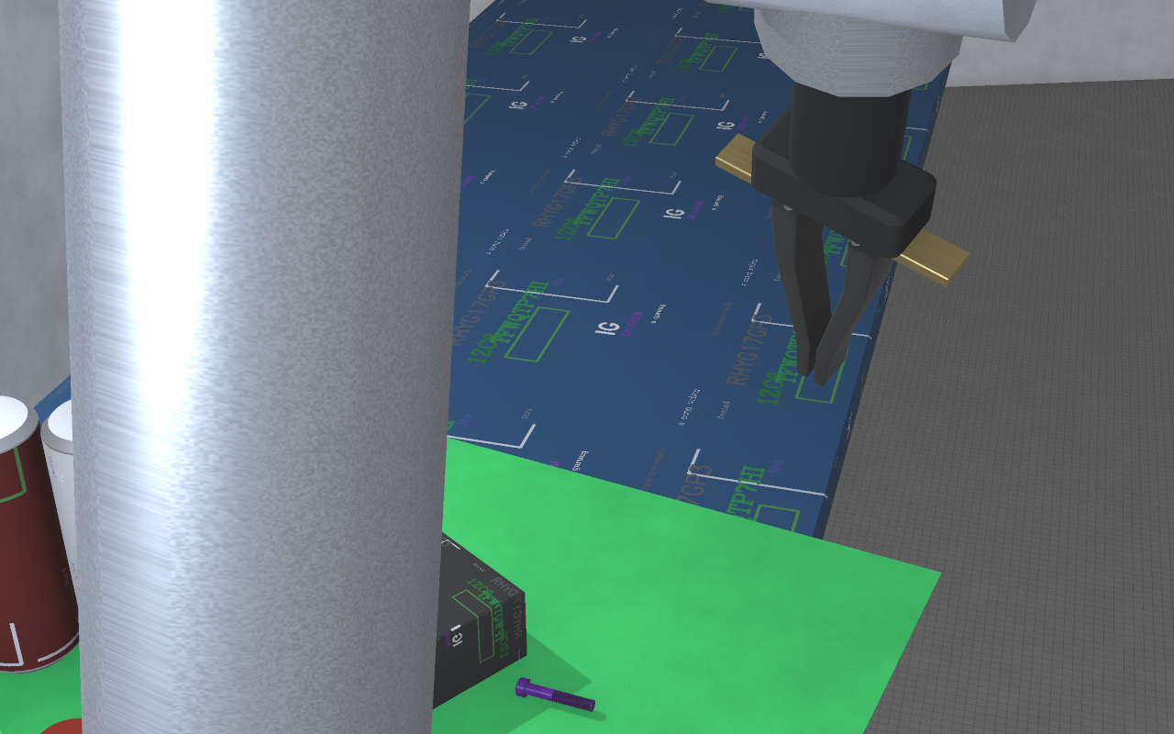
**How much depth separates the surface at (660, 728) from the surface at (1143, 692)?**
136.6 cm

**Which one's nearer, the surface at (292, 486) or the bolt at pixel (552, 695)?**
The surface at (292, 486)

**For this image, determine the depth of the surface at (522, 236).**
120.9 cm

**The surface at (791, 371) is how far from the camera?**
102.8 cm

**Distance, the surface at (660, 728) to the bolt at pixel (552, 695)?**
5.4 cm

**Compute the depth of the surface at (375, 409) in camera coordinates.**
30.5 cm

